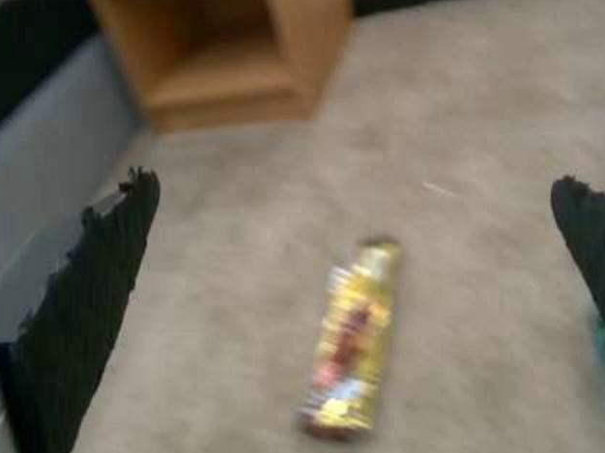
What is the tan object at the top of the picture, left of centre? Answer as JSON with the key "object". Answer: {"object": "open wooden box"}
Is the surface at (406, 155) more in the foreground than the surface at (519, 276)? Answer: No
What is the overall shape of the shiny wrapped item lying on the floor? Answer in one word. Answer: rectangular
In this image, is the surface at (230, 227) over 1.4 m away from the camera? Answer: No
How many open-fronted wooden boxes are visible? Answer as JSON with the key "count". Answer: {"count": 1}
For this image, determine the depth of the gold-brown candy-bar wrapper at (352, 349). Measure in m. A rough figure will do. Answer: 0.55 m
